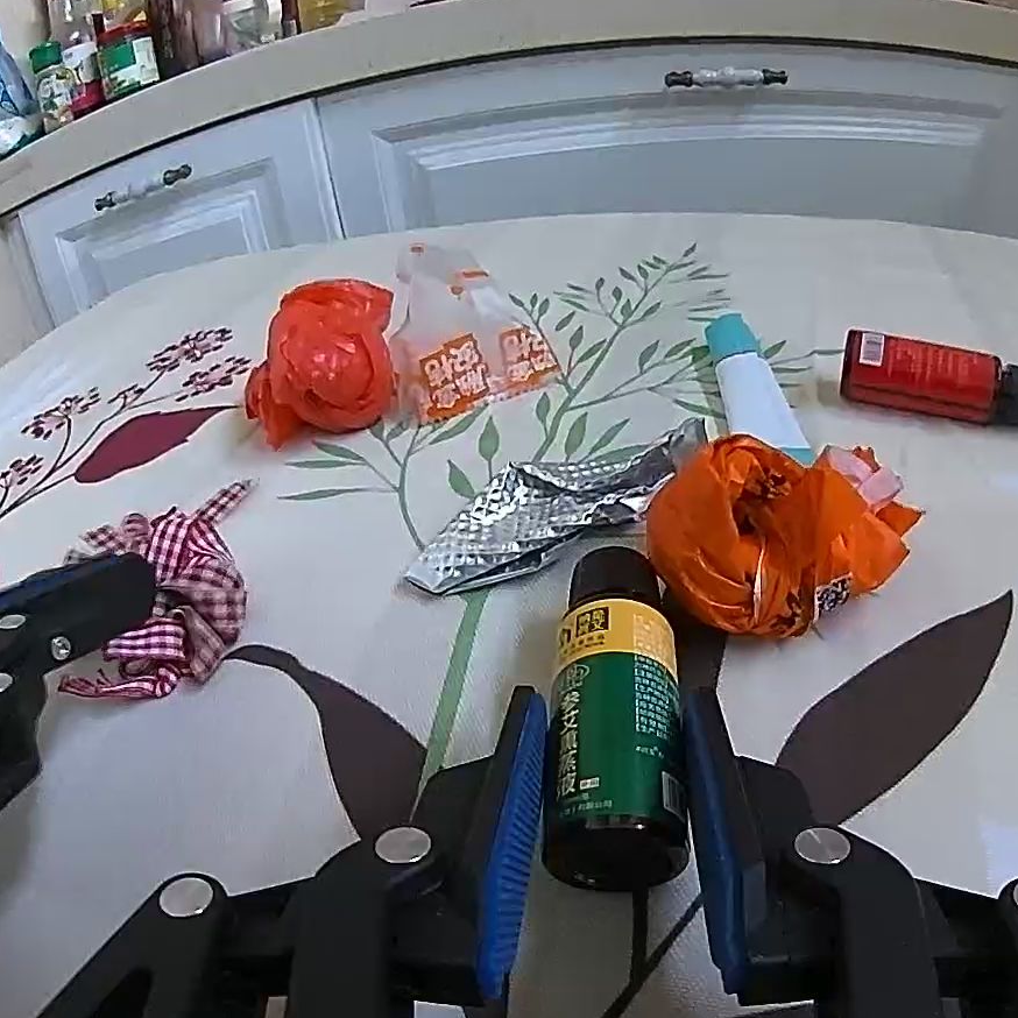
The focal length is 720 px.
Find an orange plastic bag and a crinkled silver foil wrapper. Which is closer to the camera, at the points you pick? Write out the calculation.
Orange plastic bag: pixel (760, 541), depth ~ 14.2 cm
Crinkled silver foil wrapper: pixel (532, 509), depth ~ 17.8 cm
Compare the depths: 14.2 < 17.8
Answer: orange plastic bag
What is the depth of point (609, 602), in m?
0.14
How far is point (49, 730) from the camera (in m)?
0.14
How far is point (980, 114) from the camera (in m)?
0.61
